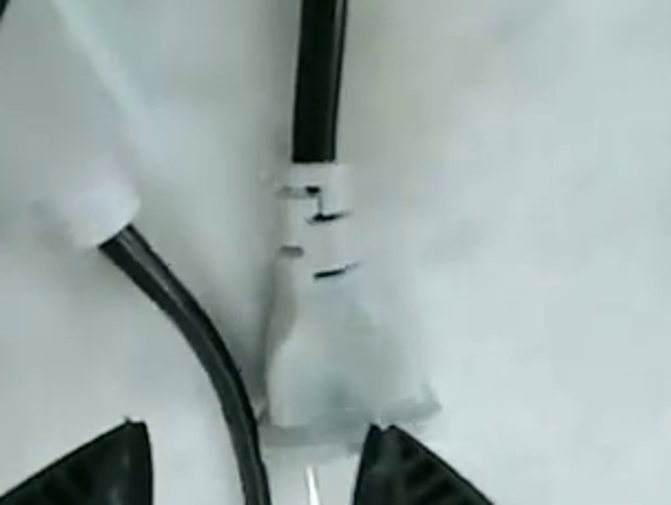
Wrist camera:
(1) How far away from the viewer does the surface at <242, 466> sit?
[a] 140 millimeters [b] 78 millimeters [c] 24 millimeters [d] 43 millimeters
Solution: [a]
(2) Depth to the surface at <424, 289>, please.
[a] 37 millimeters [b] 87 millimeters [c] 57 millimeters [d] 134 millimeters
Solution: [d]
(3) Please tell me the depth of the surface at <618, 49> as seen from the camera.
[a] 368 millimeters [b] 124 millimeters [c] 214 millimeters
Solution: [b]
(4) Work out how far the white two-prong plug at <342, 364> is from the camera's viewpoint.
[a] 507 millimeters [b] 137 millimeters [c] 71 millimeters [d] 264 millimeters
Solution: [b]
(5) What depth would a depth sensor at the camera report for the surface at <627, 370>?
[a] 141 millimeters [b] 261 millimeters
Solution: [a]
